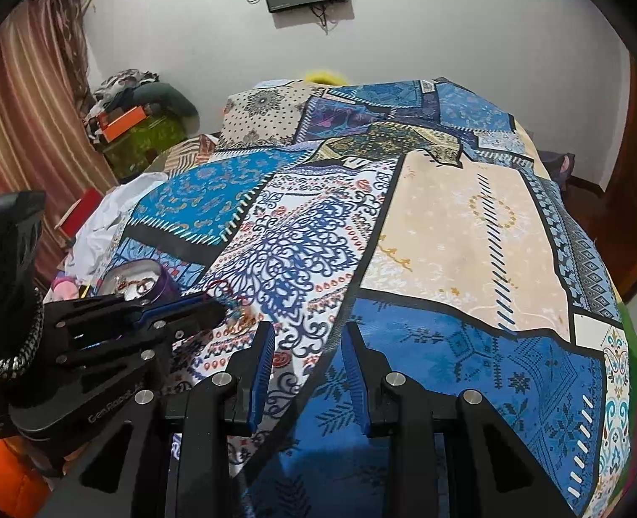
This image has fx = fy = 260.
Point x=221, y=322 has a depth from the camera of 15 centimeters.
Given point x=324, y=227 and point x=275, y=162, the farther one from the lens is point x=275, y=162.
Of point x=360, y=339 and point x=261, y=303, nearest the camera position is point x=360, y=339.
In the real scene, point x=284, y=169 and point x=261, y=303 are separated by 25 centimeters, point to point.
